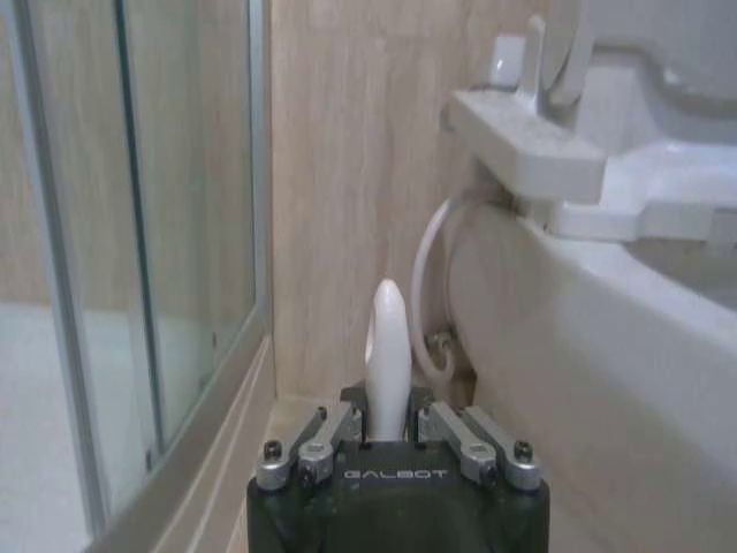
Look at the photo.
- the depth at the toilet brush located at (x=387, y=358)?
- The toilet brush located at (x=387, y=358) appears at a camera distance of 0.179 metres.
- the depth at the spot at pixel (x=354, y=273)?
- The spot at pixel (x=354, y=273) appears at a camera distance of 0.698 metres.
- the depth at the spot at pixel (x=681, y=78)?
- The spot at pixel (x=681, y=78) appears at a camera distance of 0.341 metres.
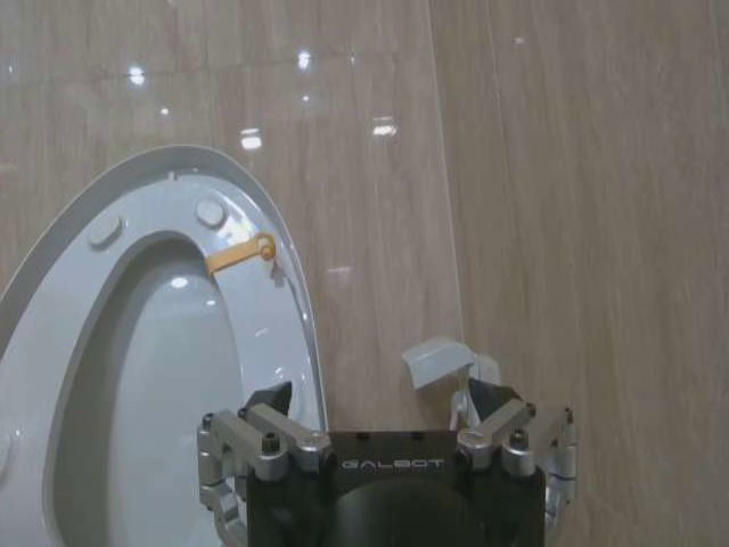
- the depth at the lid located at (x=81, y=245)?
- The lid located at (x=81, y=245) appears at a camera distance of 0.461 metres.
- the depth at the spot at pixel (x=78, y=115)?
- The spot at pixel (x=78, y=115) appears at a camera distance of 0.720 metres.
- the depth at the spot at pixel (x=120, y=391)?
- The spot at pixel (x=120, y=391) appears at a camera distance of 0.454 metres.
